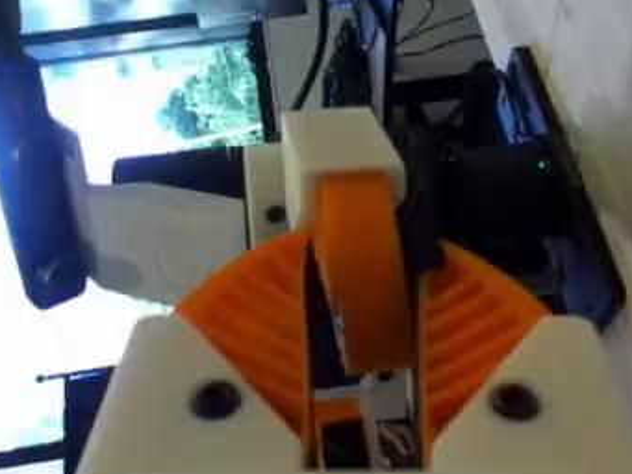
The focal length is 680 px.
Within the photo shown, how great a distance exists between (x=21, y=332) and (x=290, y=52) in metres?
1.32

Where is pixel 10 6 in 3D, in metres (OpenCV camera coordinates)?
(-0.132, -0.100, 0.298)

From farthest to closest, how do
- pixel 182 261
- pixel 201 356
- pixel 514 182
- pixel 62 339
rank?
1. pixel 62 339
2. pixel 514 182
3. pixel 182 261
4. pixel 201 356

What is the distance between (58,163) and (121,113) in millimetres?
2804

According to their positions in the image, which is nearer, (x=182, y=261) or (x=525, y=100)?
(x=182, y=261)

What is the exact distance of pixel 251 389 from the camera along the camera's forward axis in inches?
4.76

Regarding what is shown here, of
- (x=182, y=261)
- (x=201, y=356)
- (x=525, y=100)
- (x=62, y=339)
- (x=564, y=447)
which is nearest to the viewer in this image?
(x=564, y=447)

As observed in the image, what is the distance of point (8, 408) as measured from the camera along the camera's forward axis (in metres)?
2.27

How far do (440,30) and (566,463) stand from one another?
7.909 feet

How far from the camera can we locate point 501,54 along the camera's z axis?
524 millimetres

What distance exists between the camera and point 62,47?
9.846ft

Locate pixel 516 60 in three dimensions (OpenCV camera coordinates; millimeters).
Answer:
(141, -125, 466)

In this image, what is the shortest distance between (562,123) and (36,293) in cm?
32.3

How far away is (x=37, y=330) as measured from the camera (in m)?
2.39

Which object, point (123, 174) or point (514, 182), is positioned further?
point (514, 182)

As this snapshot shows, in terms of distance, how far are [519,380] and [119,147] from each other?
117.35 inches

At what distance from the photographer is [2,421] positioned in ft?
7.40

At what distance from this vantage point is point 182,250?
0.31 meters

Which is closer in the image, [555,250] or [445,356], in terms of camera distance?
[445,356]

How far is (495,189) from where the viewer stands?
1.378ft

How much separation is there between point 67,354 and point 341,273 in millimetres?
2380

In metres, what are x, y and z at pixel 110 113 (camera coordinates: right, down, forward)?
(-0.888, -0.537, 2.978)

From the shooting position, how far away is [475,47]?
2.39m
